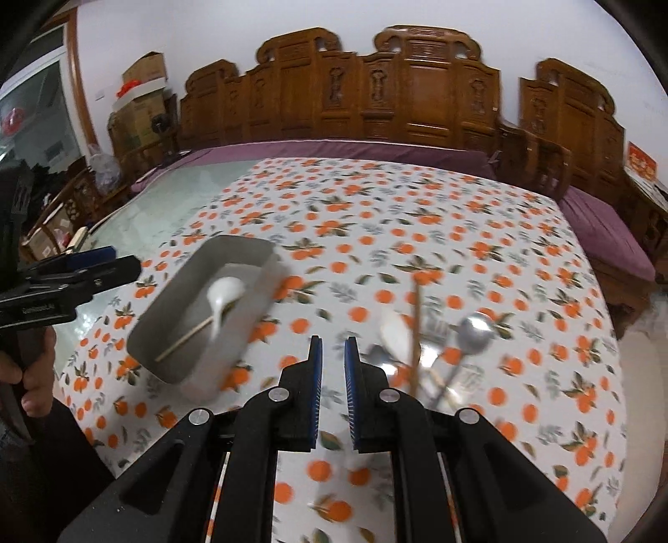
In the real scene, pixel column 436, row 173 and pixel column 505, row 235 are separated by 258 millimeters, point to point.
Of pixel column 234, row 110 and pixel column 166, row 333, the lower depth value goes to pixel column 166, row 333.
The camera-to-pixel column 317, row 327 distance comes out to 284 millimeters.
